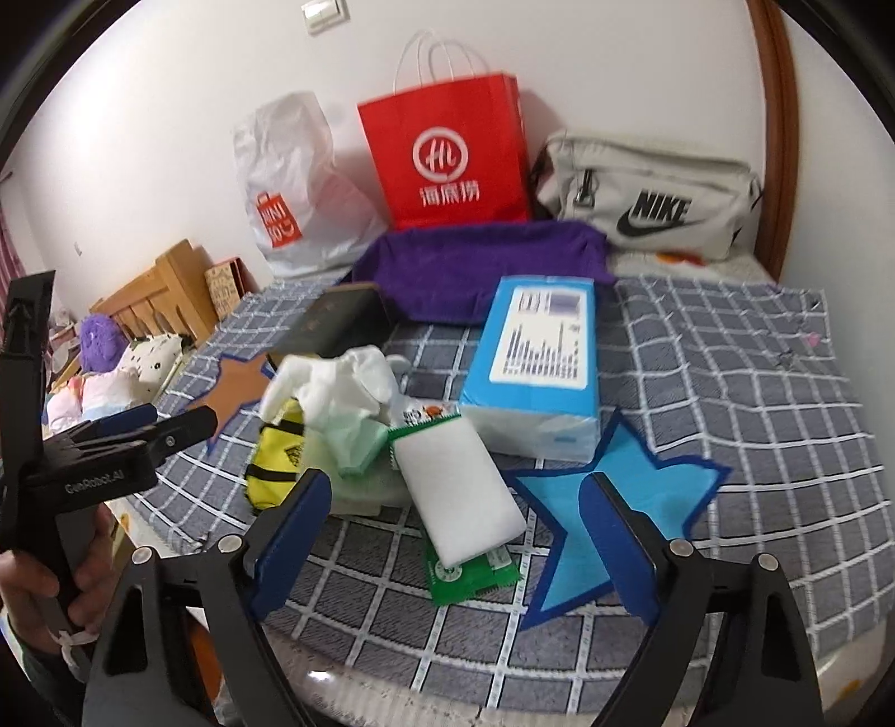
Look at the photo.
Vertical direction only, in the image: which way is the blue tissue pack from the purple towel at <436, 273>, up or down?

Down.

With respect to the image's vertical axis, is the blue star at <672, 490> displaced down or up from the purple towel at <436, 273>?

Down.

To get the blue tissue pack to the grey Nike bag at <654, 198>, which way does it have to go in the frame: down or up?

Up.

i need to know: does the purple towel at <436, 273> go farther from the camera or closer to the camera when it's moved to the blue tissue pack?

Closer.

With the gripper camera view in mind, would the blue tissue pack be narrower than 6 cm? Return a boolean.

False

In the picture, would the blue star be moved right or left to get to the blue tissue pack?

Left.

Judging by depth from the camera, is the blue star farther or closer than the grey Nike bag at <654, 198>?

Closer.

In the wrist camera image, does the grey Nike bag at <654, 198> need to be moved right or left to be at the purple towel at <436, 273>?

Left.

